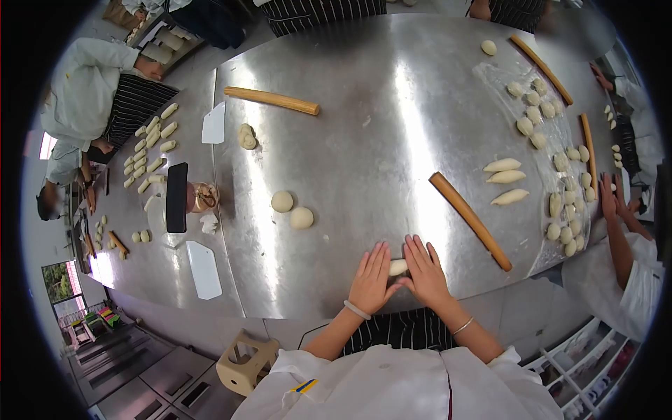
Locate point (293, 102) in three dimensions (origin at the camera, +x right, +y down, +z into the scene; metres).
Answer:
(-0.114, -0.249, 0.428)

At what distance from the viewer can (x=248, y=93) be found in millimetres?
441

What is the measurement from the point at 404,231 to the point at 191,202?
1.598 ft

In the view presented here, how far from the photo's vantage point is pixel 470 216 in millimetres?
399

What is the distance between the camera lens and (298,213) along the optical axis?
0.446 meters

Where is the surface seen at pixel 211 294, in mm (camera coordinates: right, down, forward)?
(-398, 242, 516)

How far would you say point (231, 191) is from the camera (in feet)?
1.610

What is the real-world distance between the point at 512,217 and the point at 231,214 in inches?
27.57

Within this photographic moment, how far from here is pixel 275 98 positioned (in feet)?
1.423

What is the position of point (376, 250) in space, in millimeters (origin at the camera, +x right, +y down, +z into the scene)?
(66, 78, 443)

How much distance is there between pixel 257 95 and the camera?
43.9 centimetres

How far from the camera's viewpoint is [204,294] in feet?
1.710

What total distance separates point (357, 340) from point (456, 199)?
16.11 inches

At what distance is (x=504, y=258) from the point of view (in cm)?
39.3

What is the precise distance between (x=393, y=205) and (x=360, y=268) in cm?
15.0

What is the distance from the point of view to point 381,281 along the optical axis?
1.358ft
